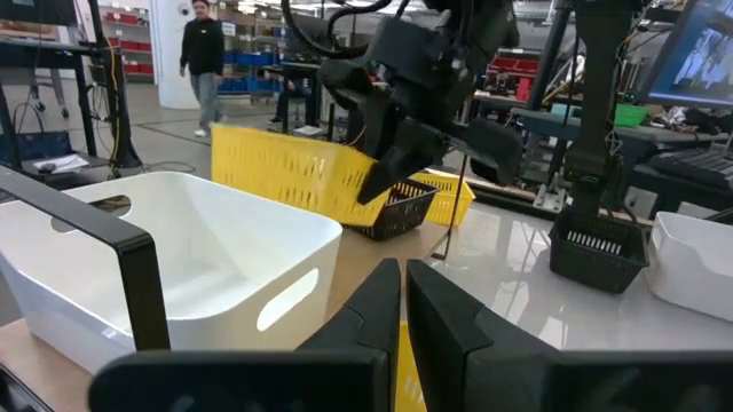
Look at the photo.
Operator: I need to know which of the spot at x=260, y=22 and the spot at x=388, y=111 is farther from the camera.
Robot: The spot at x=260, y=22, I'd say.
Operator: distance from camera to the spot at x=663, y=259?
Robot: The depth is 47.3 centimeters.
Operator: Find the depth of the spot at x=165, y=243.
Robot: Its depth is about 35.6 centimeters.
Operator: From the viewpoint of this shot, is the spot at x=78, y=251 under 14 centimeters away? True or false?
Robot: False
